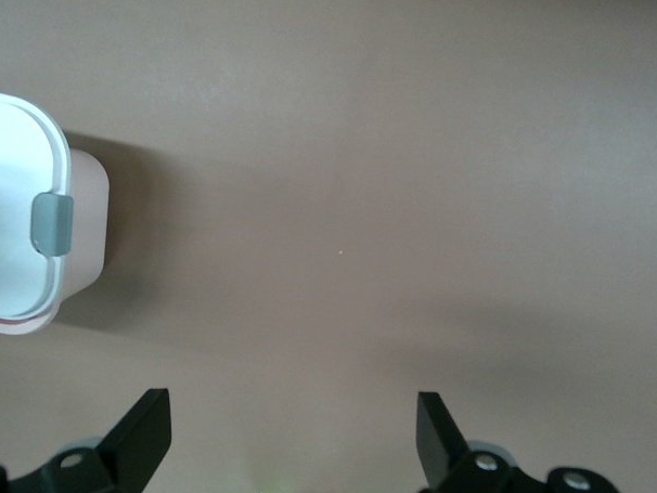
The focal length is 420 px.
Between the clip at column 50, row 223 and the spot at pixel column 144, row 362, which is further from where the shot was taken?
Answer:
The spot at pixel column 144, row 362.
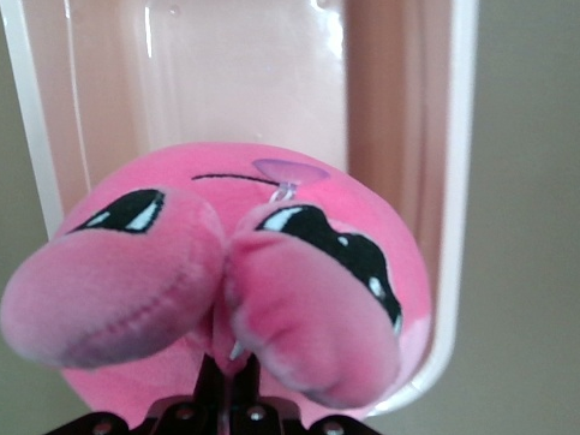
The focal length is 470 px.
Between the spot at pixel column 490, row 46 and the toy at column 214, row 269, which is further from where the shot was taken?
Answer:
The spot at pixel column 490, row 46.
